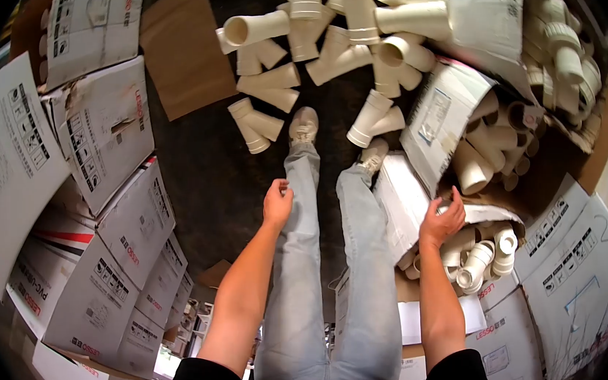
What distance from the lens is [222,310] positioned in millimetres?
287

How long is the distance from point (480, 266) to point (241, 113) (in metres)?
0.90

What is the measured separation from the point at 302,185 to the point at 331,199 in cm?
39.7

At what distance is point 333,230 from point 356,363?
2.713 feet

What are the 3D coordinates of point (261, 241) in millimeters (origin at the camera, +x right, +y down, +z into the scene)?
(-85, 104, 442)

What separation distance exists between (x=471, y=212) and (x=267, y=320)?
569 millimetres

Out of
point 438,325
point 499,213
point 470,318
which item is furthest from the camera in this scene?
point 470,318

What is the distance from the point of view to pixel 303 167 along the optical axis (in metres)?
0.70

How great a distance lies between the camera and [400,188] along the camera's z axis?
644 millimetres

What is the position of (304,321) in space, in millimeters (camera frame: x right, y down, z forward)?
(1, 278, 417)

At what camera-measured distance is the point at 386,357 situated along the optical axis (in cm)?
35.4

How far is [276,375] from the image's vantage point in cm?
34.0

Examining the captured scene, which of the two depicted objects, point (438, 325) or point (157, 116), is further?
point (157, 116)

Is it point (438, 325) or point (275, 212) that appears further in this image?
point (275, 212)

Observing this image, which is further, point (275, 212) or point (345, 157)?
point (345, 157)

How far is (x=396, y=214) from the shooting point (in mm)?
619

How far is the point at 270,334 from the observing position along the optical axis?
1.336 feet

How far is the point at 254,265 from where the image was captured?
0.38 meters

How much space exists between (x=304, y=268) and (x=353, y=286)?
146 millimetres

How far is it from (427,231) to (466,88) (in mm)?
336

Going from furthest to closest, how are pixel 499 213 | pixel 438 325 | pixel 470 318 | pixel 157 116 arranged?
pixel 157 116 > pixel 470 318 > pixel 499 213 > pixel 438 325

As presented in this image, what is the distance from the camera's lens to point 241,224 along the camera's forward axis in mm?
1224

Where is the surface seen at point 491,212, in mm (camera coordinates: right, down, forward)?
(523, 60, 462)
